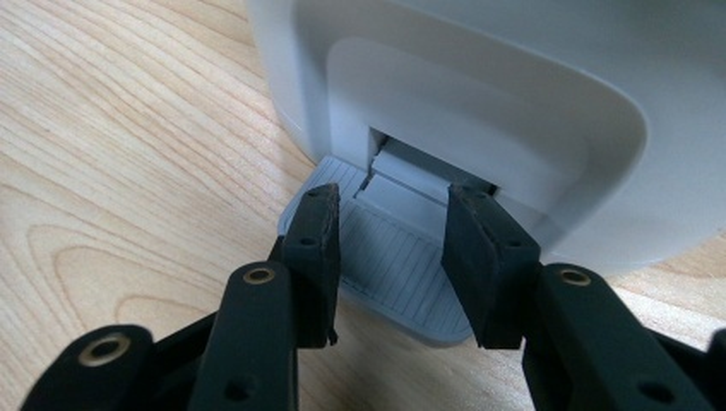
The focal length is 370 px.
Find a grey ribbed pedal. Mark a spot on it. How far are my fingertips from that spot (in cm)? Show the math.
Where the fingertips would meet: at (391, 227), depth ≈ 11.2 cm
Grey ribbed pedal: at (394, 278), depth ≈ 11.1 cm
Forward = object depth − fingertip depth = 11.1 − 11.2 = -0.1 cm
Right of the fingertips ≈ 0.1 cm
Down from the fingertips ≈ 1.5 cm
Distance = √(forward² + right² + down²) = √((-0.1)² + 0.1² + 1.5²) = 1.5 cm
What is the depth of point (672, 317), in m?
0.117
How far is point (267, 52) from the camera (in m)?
0.107
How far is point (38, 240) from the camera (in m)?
0.122
